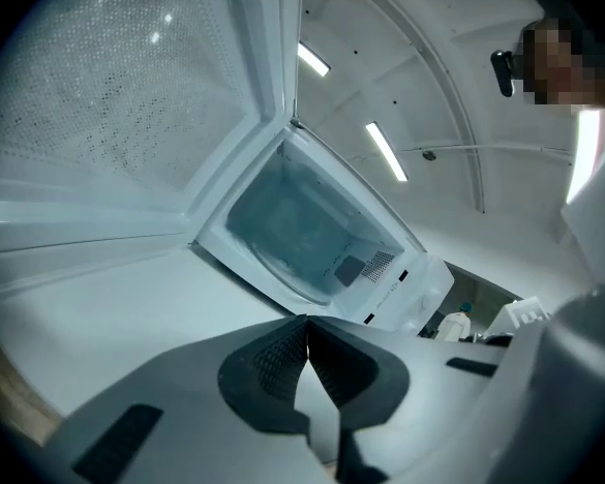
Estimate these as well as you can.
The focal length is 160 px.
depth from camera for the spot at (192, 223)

Somewhere near 171 millimeters.

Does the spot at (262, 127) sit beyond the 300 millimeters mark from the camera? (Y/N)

N

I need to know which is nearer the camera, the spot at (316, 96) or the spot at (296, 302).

the spot at (296, 302)

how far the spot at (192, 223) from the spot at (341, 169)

I get 220 millimeters.

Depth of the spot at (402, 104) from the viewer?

1674 millimeters.

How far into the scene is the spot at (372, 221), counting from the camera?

256 millimeters from the camera.

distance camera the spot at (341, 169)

It's about 219 millimeters away.

